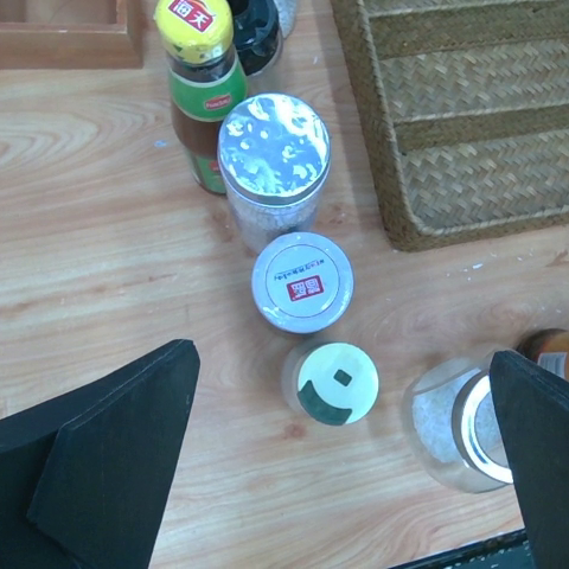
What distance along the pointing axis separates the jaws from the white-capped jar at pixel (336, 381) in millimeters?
65
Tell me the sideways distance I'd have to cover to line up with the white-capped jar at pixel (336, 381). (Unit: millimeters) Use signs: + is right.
-5
